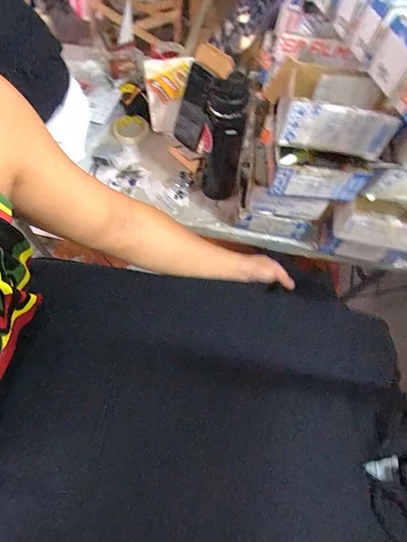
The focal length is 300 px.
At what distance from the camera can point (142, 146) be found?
0.82m

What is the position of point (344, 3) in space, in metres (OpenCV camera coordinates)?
(0.221, -0.421, 0.461)

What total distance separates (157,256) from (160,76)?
20.61 inches

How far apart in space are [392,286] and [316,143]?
1.467 feet

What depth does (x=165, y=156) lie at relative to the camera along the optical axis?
0.80 metres

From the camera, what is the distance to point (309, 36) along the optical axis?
464 mm

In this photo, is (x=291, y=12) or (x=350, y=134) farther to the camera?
(x=291, y=12)

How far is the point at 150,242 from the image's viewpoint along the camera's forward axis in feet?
1.47

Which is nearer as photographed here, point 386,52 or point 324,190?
point 386,52

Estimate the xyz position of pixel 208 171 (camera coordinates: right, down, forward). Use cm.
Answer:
(1.3, -25.1, 74.6)

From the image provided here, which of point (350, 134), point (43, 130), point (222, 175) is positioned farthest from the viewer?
point (222, 175)

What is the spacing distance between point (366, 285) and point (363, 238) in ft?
0.77

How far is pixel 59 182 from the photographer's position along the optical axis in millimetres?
291

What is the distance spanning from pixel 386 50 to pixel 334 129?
0.10m

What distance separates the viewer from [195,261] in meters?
0.50

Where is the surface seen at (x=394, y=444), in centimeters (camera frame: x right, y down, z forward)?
(25.9, 23.5, 41.1)

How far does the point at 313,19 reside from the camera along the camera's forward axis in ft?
1.69

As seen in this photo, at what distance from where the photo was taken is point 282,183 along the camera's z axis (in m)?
0.51

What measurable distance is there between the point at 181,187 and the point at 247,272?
1.035 feet

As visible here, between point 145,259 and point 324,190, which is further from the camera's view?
point 324,190

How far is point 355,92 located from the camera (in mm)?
455

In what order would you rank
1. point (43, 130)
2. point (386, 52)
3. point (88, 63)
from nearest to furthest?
point (43, 130) < point (386, 52) < point (88, 63)

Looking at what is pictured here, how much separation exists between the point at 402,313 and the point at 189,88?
76.1 centimetres
